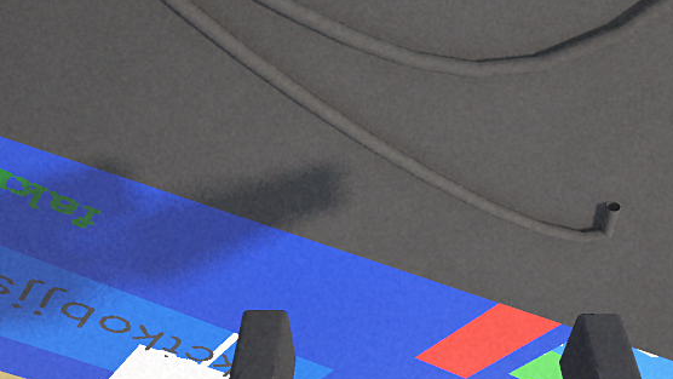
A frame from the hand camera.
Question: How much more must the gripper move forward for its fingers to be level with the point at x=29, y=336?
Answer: roughly 3.1 in

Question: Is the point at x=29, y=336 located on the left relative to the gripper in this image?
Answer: yes

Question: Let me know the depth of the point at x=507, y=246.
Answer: roughly 9.0 in

